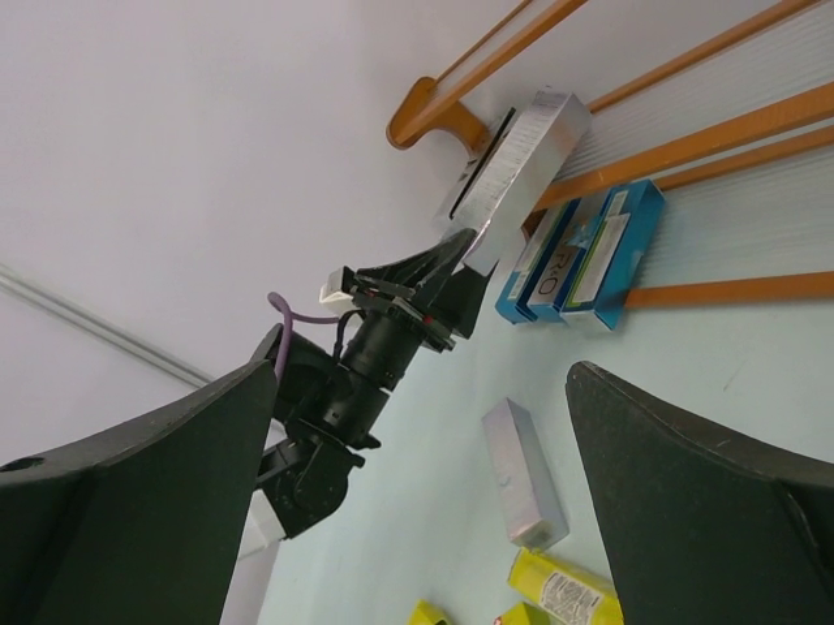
**Would taping a card over the left half of the image leave the yellow carton seen at x=571, y=593 mostly uncovered?
1. yes
2. no**
1

**Suppose the image were accidentally flipped left-to-right. On which side of centre would the yellow carton seen at x=571, y=593 then be, left or right?
1. right
2. left**
2

